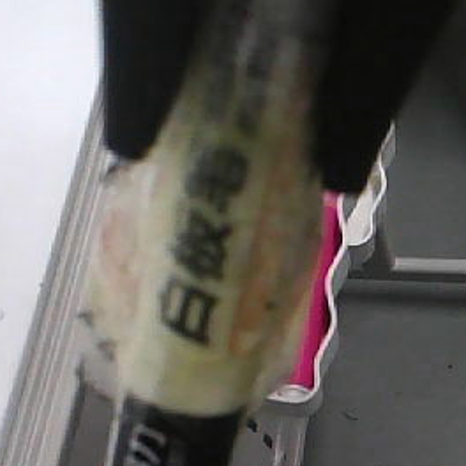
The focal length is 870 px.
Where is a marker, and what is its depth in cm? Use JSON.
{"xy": [210, 240], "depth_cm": 8.7}
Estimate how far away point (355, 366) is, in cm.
110.9
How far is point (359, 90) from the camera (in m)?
0.079
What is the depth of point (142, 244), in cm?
9.1
